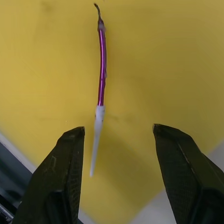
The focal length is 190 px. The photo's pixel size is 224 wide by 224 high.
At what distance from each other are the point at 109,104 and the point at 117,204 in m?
0.07

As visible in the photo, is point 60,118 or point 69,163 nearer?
point 69,163

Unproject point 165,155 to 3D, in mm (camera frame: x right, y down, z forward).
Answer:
(24, 20, 86)

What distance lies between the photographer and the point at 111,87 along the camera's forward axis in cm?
11.1

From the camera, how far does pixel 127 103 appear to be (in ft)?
0.37

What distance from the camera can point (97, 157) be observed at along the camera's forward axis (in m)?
0.12

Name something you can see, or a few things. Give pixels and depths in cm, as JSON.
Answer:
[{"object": "purple candle", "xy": [101, 69], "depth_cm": 10.4}]

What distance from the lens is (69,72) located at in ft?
0.36

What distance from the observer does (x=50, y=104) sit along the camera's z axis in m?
0.12

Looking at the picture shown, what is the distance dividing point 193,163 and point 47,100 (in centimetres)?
8.9

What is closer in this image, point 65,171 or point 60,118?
point 65,171

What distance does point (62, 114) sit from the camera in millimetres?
117

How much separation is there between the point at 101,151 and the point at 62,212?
2.39 inches

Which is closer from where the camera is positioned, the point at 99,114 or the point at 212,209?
the point at 212,209

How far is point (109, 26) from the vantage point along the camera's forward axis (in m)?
0.10

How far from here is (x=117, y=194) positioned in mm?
125

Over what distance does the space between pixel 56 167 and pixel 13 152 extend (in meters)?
0.08

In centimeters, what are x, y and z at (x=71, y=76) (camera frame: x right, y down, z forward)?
(-2.4, -2.1, 11.1)
